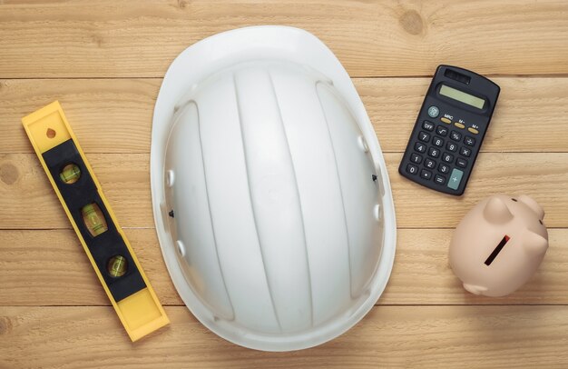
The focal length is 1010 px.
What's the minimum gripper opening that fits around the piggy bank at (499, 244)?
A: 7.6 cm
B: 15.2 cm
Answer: A
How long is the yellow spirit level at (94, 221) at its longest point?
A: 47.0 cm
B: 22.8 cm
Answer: B
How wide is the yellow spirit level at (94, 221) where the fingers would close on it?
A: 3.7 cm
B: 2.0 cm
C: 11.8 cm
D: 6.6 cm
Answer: A
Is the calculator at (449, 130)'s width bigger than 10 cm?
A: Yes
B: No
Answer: B
